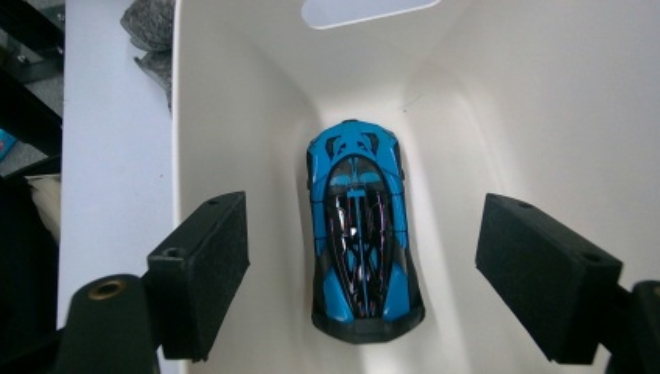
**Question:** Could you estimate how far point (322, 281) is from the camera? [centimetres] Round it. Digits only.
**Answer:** 22

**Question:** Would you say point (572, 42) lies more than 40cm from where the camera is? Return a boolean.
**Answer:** false

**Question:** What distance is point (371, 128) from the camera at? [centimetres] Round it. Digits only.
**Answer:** 25

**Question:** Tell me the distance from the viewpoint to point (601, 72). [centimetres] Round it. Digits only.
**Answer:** 17

